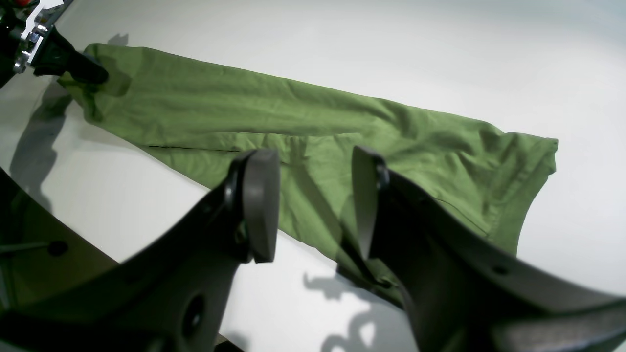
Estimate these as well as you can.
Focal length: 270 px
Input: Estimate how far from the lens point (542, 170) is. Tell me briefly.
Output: Roughly 27.1 cm.
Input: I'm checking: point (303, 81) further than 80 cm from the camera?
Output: no
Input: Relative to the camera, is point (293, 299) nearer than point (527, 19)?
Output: yes
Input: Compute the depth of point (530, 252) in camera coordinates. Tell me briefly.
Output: Estimated at 25.4 cm.
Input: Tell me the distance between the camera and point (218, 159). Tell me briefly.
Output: Maybe 34.1 cm.
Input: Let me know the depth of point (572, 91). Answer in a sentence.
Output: The depth is 29.9 cm.
